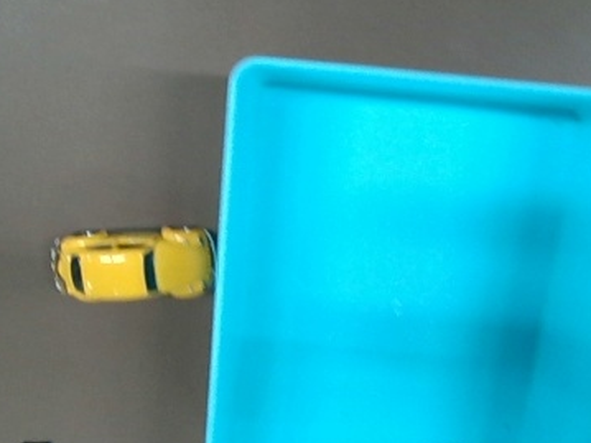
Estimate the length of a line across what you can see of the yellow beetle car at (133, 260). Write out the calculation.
True size ≈ 4.5 cm
Endpoints: (132, 230), (135, 298)
Size in the image = √((135 - 132)² + (298 - 230)²) = 68 px
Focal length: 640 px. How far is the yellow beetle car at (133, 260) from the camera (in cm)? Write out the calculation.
Distance = focal length × true size / size in the image = 640 × 4.5 / 68 = 42.4 cm
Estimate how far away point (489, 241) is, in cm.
44.0
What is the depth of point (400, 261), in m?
0.444
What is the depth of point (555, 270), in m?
0.420
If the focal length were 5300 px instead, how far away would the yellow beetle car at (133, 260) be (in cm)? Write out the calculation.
Distance = focal length × true size / size in the image = 5300 × 4.5 / 68 = 350.7 cm
